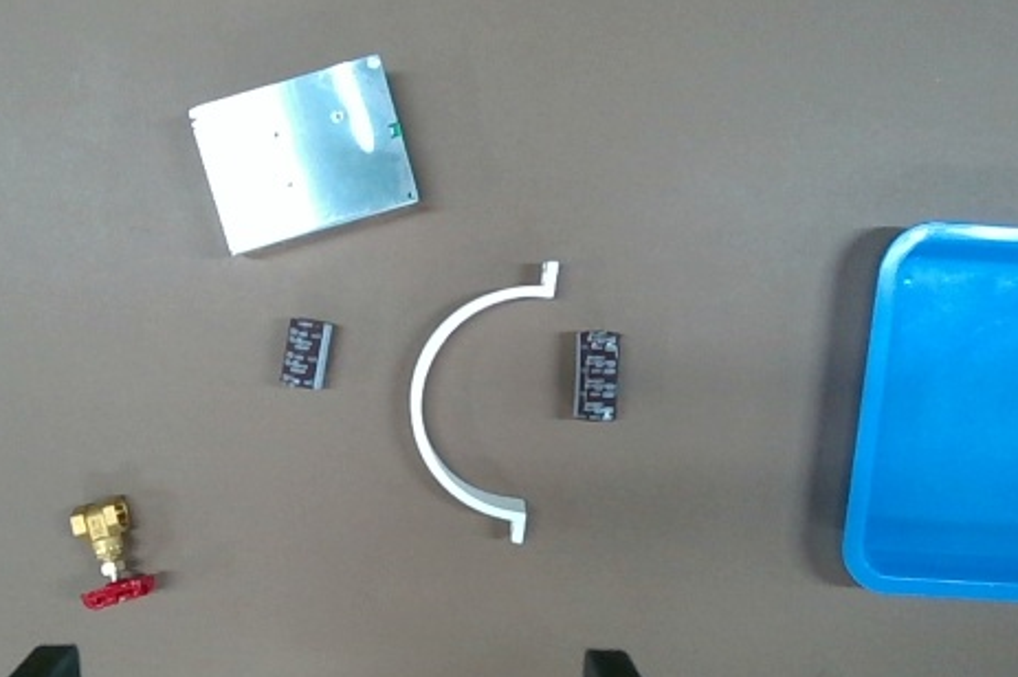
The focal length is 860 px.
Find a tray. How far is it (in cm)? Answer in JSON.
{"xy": [966, 464], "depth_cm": 61.9}
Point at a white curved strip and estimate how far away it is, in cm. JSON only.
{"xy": [493, 506], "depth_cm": 60.5}
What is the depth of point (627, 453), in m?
0.623
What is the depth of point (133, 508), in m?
0.628
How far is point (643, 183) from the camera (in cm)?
59.9
